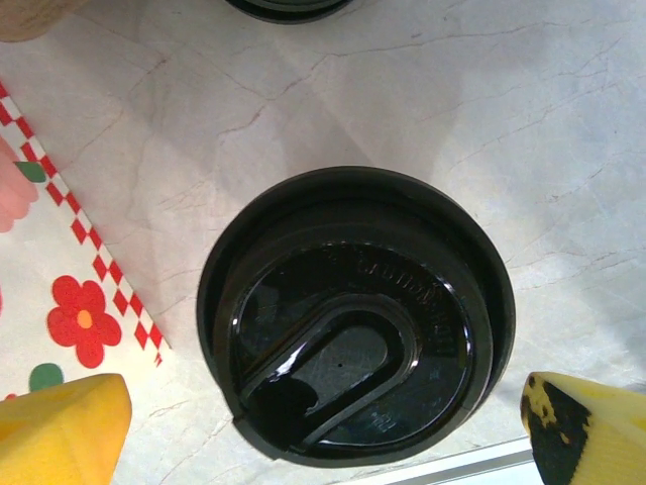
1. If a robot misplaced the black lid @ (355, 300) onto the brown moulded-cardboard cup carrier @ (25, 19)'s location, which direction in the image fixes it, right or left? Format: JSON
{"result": "right"}
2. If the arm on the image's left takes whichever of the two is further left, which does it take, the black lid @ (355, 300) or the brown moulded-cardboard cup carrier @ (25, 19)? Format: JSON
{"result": "the brown moulded-cardboard cup carrier"}
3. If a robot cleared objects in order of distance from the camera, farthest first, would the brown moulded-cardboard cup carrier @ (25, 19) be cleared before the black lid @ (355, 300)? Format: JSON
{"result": "yes"}
